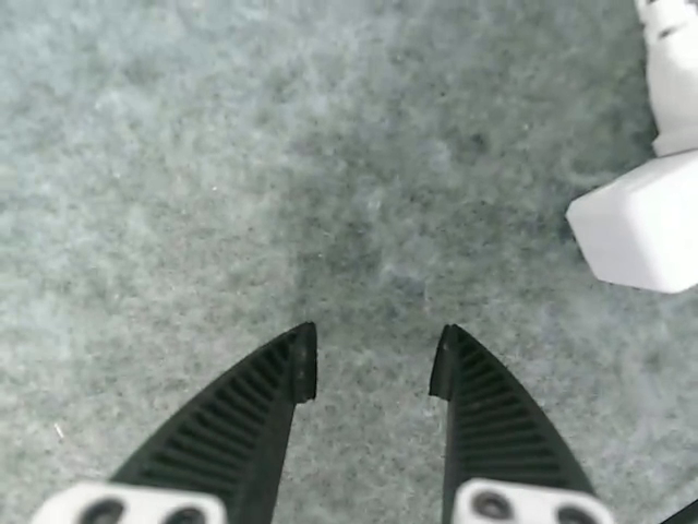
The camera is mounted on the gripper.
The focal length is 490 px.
1. Would you say pixel x=364, y=227 sits under 30 cm away from the camera?
Yep.
2. The white block near x=642, y=235 is it farther from camera than pixel x=384, y=475?
Nope.
3. What distance separates pixel x=663, y=338 from the camera? (Unit: centimetres) Just the number.
13.0
4. how far away is pixel x=386, y=191 from the camera in this shot
(Unit: centimetres) Just the number.
12.1
5. How far is pixel x=654, y=149 from where the picture was taken? (Unit: centimetres) Just the number.
11.7
